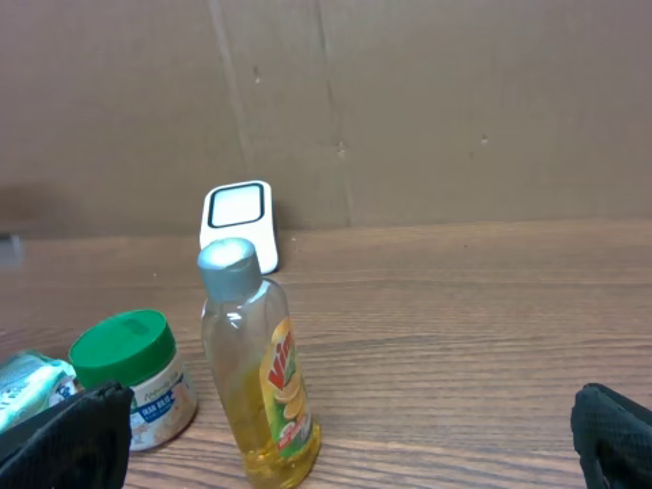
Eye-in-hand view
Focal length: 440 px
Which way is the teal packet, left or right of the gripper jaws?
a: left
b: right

a

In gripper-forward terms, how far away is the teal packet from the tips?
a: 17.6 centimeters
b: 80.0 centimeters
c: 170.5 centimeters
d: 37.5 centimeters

a

